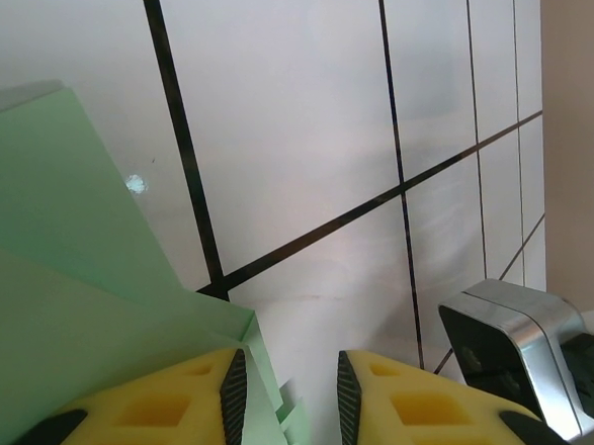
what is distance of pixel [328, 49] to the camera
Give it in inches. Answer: 5.1
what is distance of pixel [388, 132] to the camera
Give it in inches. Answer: 6.3
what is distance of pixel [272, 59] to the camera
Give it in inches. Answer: 4.3
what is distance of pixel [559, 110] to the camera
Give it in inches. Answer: 16.0
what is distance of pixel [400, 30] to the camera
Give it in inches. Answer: 6.5
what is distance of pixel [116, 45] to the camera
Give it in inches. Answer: 3.0
